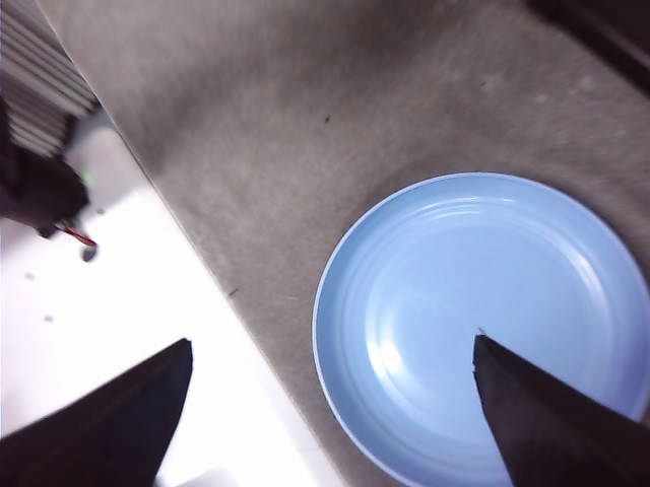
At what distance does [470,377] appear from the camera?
28.6 cm

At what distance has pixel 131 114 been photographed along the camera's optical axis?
446 millimetres

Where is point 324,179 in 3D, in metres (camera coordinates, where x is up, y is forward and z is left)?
(0.050, 0.364, 0.007)

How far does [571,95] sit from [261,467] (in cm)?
33.7

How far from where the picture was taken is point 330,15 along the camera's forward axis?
1.314 feet

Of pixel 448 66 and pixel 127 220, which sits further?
pixel 127 220

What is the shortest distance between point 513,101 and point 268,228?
0.676 ft

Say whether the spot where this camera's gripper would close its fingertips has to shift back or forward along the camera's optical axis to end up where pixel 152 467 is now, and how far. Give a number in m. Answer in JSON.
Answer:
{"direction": "back", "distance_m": 0.022}

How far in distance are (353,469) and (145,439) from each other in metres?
0.238

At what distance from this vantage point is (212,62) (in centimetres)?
43.0

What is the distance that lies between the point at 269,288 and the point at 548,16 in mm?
288

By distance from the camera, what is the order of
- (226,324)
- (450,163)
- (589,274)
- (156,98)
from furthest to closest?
1. (156,98)
2. (226,324)
3. (450,163)
4. (589,274)

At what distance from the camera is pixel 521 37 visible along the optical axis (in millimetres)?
341

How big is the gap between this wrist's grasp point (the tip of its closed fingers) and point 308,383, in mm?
216

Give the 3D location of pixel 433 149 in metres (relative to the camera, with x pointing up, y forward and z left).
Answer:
(0.069, 0.341, -0.075)

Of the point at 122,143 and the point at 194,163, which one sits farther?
the point at 122,143

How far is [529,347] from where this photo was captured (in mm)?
281

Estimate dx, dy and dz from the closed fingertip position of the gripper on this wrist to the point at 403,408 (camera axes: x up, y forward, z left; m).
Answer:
(-0.077, 0.170, -0.044)

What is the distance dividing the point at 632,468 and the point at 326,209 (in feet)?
0.983

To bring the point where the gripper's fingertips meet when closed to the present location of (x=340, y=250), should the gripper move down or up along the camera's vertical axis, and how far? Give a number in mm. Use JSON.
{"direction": "up", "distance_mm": 24}

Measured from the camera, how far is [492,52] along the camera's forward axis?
0.345 meters

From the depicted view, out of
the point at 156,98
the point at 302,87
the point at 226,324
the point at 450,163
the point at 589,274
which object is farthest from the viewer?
the point at 156,98

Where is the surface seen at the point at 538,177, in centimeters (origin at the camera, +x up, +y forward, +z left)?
(4.4, 31.3, -14.0)

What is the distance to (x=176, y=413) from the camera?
4.38 inches

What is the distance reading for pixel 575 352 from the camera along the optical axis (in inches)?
10.70
